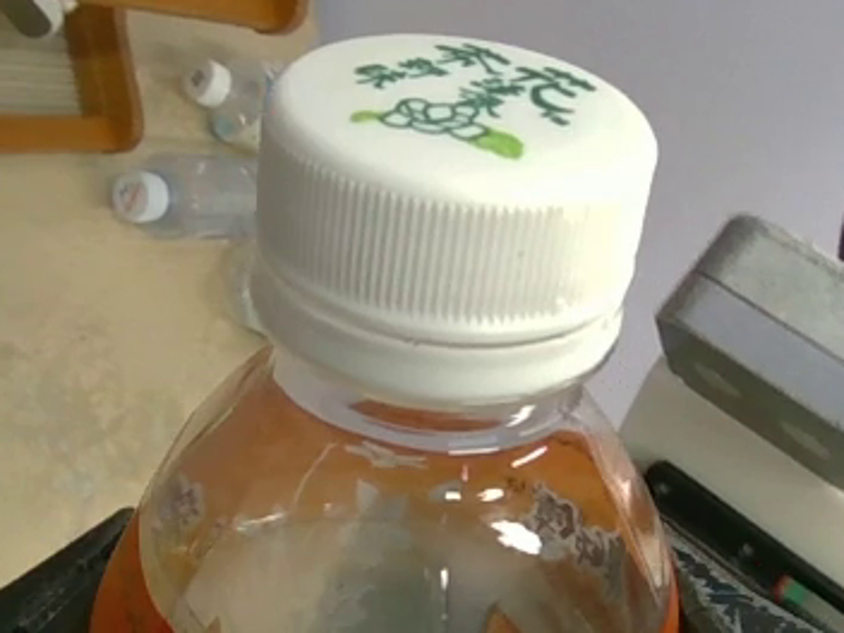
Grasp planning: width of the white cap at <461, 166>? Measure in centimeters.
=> That'd be about 3.4cm.
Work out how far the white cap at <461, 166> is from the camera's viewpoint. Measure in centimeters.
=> Roughly 8.2cm from the viewpoint.
